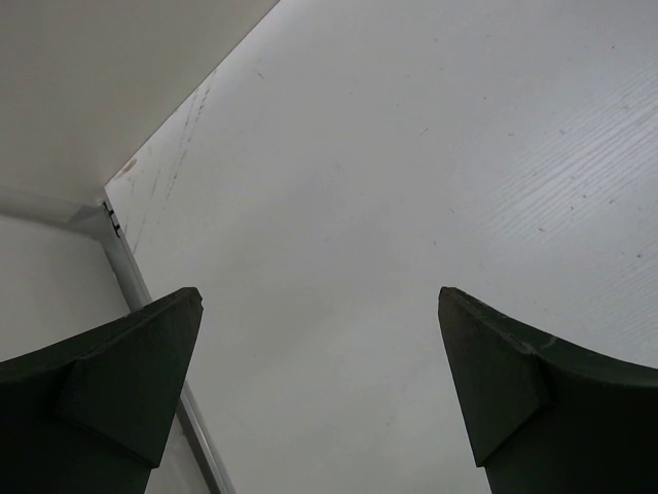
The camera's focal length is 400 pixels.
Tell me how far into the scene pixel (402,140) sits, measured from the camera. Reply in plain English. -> Pixel (402,140) lies at roughly 16.3 in from the camera.
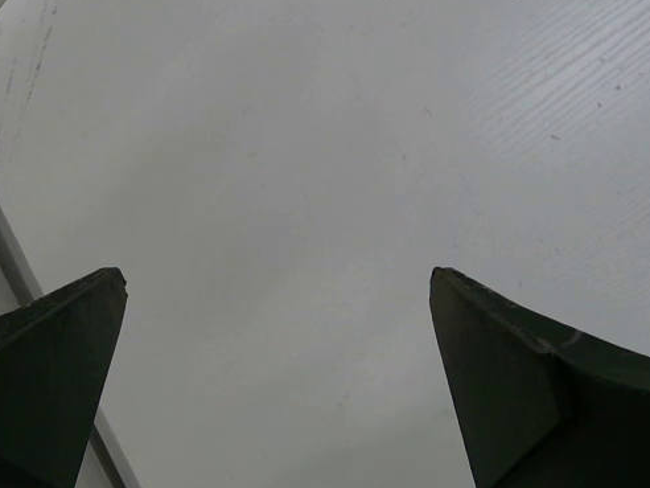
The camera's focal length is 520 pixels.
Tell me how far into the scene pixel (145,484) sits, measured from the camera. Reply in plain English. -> Pixel (145,484) lies at roughly 17.0 in from the camera.
